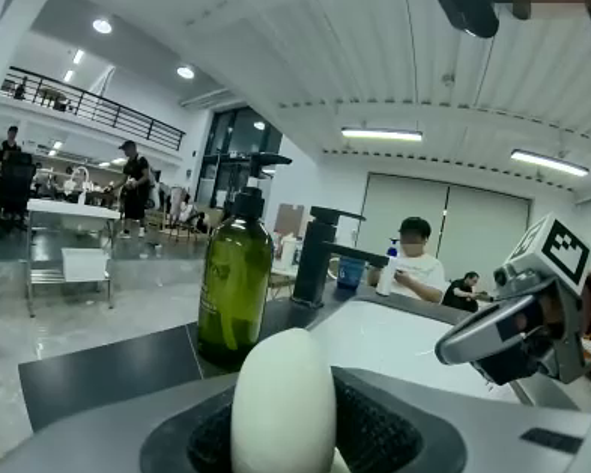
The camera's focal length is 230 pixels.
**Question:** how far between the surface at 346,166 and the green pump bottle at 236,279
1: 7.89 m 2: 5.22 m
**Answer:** 2

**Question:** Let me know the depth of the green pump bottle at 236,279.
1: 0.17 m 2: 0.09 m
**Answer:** 1

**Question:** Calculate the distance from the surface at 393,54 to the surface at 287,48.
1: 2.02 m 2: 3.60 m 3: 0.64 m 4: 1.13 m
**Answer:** 4

